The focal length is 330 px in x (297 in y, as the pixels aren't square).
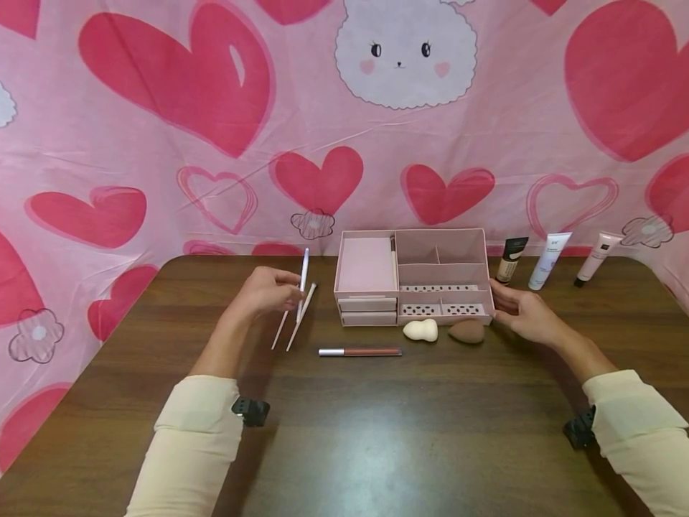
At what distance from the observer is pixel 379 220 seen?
2.067 feet

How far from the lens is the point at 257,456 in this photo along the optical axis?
0.447 metres

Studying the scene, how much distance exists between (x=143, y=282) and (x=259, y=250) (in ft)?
0.784

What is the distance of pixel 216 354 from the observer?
0.396m

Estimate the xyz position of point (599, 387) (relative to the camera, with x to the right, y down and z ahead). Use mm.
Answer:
(292, 164, 357)

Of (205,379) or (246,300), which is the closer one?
(205,379)

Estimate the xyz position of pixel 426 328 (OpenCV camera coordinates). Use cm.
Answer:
(13.2, 12.4, 52.5)

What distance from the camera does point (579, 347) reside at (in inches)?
15.71

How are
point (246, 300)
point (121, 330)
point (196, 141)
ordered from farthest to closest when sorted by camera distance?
point (121, 330)
point (196, 141)
point (246, 300)

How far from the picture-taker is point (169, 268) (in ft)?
2.472

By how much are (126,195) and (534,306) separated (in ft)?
2.216

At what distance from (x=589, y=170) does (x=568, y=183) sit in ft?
0.115

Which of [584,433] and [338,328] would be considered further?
[338,328]

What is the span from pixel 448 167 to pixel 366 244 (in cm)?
20.3

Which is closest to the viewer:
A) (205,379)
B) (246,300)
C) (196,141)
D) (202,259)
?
(205,379)

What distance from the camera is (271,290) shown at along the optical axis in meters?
0.465

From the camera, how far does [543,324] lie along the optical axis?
17.25 inches

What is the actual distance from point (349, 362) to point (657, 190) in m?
0.598

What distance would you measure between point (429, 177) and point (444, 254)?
0.168 metres

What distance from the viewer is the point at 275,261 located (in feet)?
2.574

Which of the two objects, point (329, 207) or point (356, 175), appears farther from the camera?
point (329, 207)

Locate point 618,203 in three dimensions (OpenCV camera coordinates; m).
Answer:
(0.477, -0.107, 0.538)

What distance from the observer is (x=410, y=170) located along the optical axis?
0.535m
